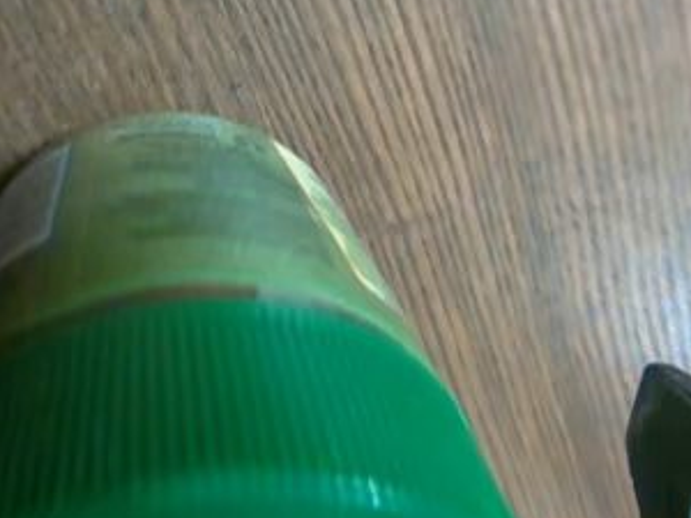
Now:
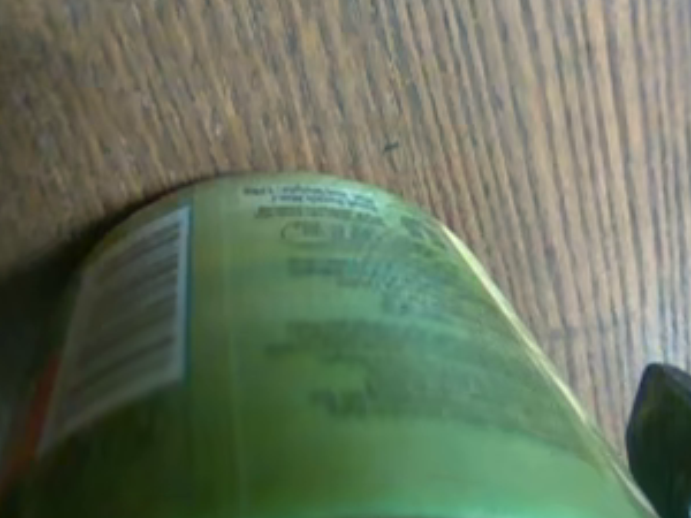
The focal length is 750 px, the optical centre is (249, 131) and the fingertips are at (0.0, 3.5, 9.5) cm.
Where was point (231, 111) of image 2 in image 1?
[104, 70]
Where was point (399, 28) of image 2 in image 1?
out of view
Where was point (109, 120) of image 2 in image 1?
[8, 88]
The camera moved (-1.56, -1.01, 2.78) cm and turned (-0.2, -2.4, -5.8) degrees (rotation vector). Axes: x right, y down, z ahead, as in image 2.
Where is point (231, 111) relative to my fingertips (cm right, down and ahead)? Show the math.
In image 1: (104, 70)
Lens distortion: small
With the camera's turn undone = (104, 70) rotated by (0.2, 2.4, 5.8) degrees = (143, 55)
Shift in x = 143 - 231 = -88 px
Pixels from centre = 143 - 249 = -106 px
Depth = (focal length * move right - pixels from centre * move ahead) / shift = (750 * (-1.56) - (-106) * 2.78) / (-88) = (-1170 - (-294.68)) / (-88) = -875.32 / (-88) = 9.9 cm
Right of the camera = (x - centre x) * depth / focal length = (231 - 249) * 9.9 / 750 = -0.2 cm
Down from the camera = (y - centre y) * depth / focal length = (111 - 131) * 9.9 / 750 = -0.3 cm
From the fingertips = (right, down, depth) - fingertips = (-0.2, -0.3, 9.9) - (0.0, 3.5, 9.5) = (-0.2, -3.8, 0.4) cm
Between the fingers? no
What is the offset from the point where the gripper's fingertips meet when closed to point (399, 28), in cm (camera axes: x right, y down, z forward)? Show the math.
In image 1: out of view, so can't triangulate
Depth ≈ 9.7 cm
Right of the camera = (x - centre x) * depth / focal length = (399 - 249) * 9.7 / 750 = 1.9 cm
Down from the camera = (y - centre y) * depth / focal length = (28 - 131) * 9.7 / 750 = -1.3 cm
From the fingertips = (right, down, depth) - fingertips = (1.9, -1.3, 9.7) - (0.0, 3.5, 9.5) = (1.9, -4.8, 0.2) cm
Between the fingers? no
